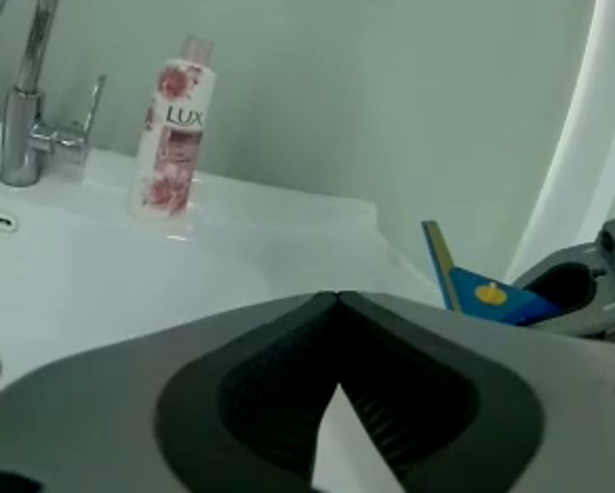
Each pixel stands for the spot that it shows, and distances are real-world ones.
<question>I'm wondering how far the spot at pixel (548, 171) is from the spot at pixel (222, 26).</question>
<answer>41.3 inches</answer>
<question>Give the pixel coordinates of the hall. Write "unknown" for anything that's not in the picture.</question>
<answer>unknown</answer>
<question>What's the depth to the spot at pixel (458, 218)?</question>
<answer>31.8 inches</answer>
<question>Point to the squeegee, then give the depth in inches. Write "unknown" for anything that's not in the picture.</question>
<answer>(485, 289), 10.0 inches</answer>
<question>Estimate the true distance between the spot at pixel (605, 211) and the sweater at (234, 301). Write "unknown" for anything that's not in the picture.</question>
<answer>unknown</answer>
